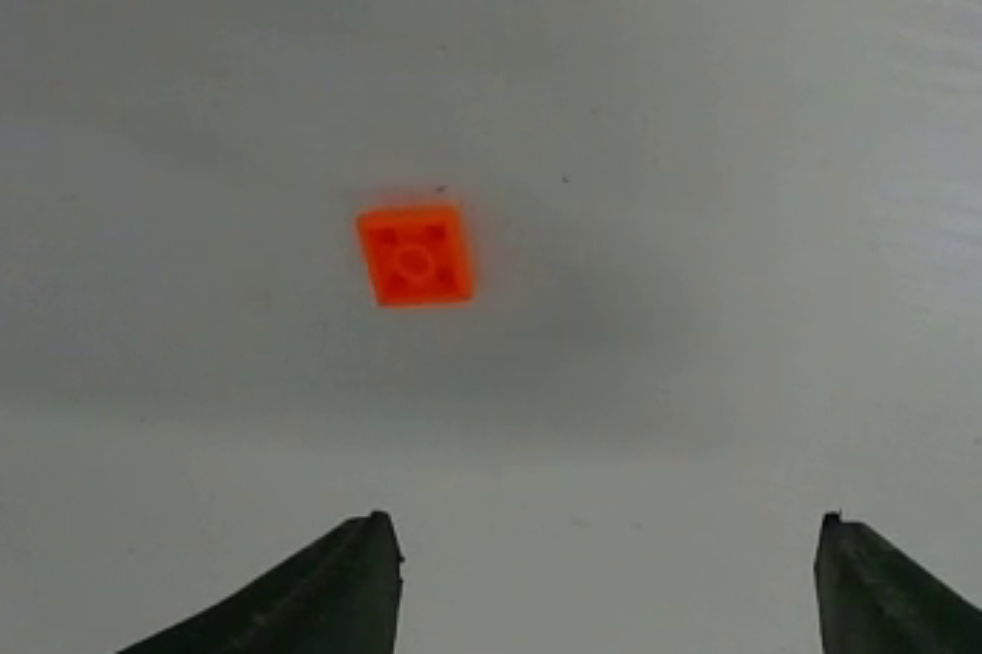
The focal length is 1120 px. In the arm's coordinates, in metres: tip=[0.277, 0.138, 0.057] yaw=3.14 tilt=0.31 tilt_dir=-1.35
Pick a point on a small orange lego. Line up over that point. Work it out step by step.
Small orange lego: pixel (418, 249)
Where the gripper would land: (633, 345)
Error right in the image ≈ -0.034 m
Error up in the image ≈ 0.019 m
Image right, in the arm's axes = (cos(yaw), sin(yaw)) = (cos(3.14), sin(3.14)) = (-1.000, 0.002)
Image up, in the arm's axes = (-sin(yaw), cos(yaw)) = (-0.002, -1.000)
Move = error right * image right + error up * image up = -0.034 * (-1.000, 0.002) + 0.019 * (-0.002, -1.000) = (0.034, -0.019) m
Goal = tip + move = (0.277, 0.138) + (0.034, -0.019) = (0.311, 0.119) m
Distance to move = sqrt(0.034^2 + (-0.019)^2) = 0.039 m
Lined up already (within 0.02 m)? 0.039 >= 0.02, so no
